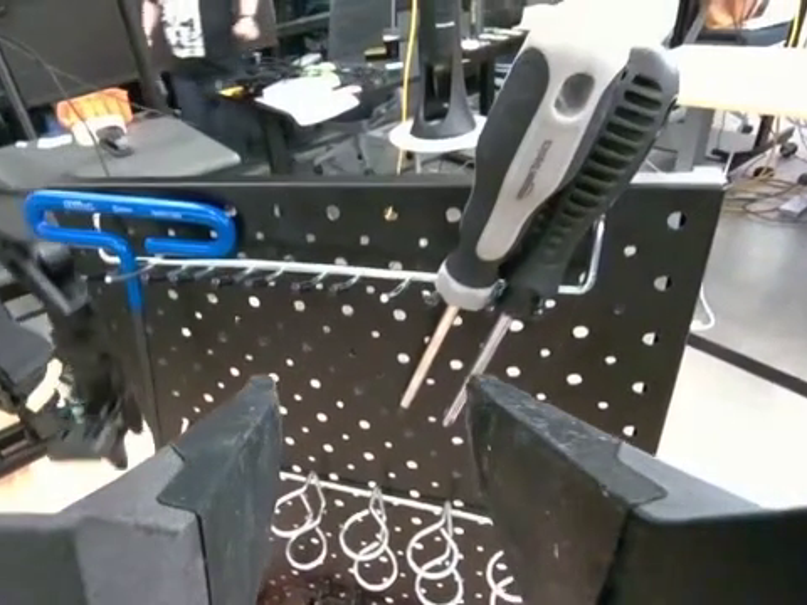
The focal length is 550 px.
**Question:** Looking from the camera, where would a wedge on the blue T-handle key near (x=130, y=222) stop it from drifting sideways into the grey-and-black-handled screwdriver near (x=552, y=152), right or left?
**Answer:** right

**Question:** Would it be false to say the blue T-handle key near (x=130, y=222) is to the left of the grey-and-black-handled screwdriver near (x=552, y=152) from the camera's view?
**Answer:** no

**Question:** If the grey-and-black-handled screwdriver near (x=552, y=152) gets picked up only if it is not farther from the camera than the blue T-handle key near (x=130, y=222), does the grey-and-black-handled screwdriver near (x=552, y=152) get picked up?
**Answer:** yes

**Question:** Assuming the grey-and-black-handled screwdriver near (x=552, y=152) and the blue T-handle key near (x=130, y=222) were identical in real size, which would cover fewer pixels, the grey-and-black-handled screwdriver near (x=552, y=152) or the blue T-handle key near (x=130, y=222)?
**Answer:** the blue T-handle key

